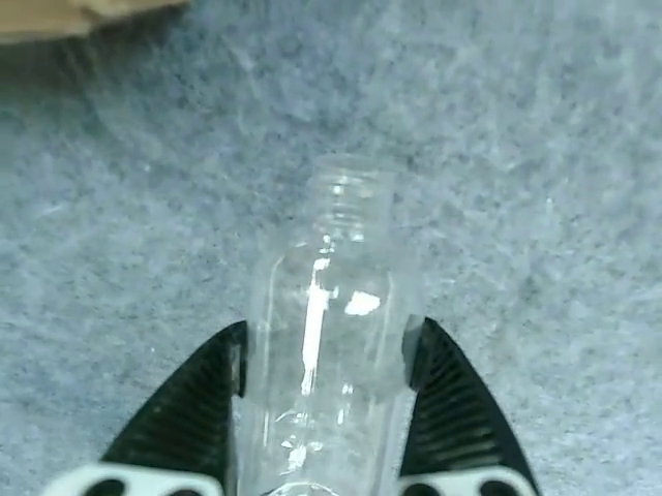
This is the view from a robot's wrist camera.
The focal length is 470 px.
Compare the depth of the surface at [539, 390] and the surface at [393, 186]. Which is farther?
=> surface at [539, 390]
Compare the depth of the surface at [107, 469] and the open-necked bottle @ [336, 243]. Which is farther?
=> open-necked bottle @ [336, 243]
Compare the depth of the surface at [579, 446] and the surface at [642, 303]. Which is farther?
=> surface at [579, 446]
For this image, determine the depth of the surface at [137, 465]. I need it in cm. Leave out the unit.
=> 7.6
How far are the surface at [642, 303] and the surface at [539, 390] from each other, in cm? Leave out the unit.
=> 4.5
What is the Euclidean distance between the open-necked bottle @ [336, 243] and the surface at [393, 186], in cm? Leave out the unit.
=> 2.2
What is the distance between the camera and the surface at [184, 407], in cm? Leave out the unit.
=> 9.0
